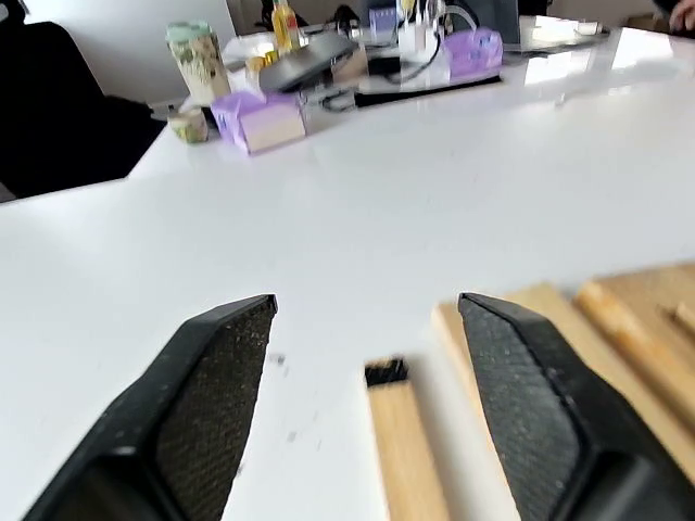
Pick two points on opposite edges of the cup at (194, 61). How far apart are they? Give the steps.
Actual size: about 7.5 cm
Opposite edges: (179, 69), (218, 51)
Size in pixels = sqrt((218 - 179)^2 + (69 - 51)^2) = 43 px
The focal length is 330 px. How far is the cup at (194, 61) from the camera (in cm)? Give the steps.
Distance from the camera = focal length * actual size / size in pixels = 330 * 7.5 / 43 = 57.6 cm
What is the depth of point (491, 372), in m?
0.079
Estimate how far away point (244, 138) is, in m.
0.457
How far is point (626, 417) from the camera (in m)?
0.051
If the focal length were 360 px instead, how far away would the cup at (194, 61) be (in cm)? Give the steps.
Distance from the camera = focal length * actual size / size in pixels = 360 * 7.5 / 43 = 62.8 cm
